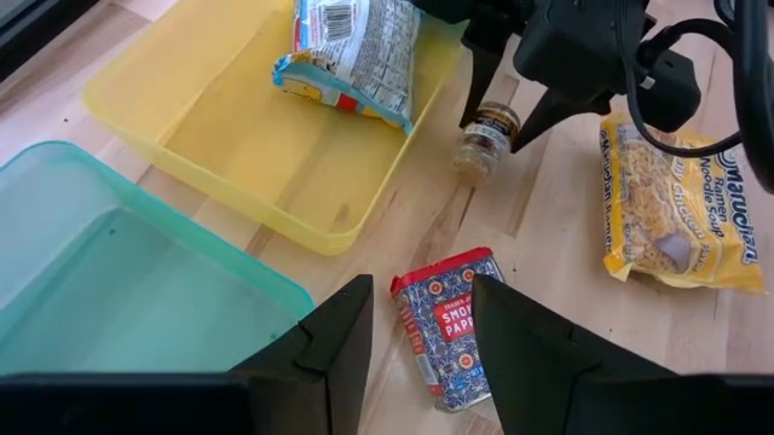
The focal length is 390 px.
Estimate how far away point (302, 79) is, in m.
0.290
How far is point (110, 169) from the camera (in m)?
0.214
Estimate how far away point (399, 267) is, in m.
0.283
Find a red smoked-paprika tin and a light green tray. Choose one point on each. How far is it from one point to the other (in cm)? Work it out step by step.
Red smoked-paprika tin: pixel (450, 326), depth ≈ 22.8 cm
Light green tray: pixel (110, 278), depth ≈ 25.3 cm
Difference across the image ≈ 21.9 cm
Depth difference = 25.3 - 22.8 = 2.5 cm
Straight-line distance = √(difference across the image² + depth difference²) = √(21.9² + 2.5²) = 22.0 cm
